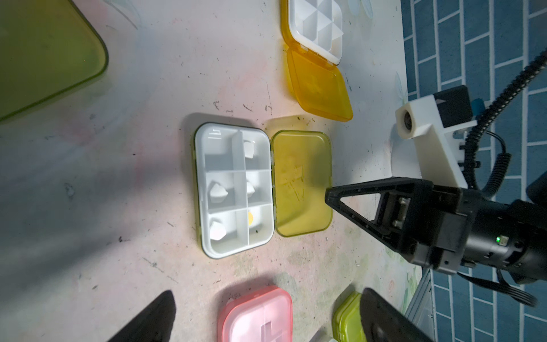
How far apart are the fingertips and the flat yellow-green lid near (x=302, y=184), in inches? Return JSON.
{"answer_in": 5.5}
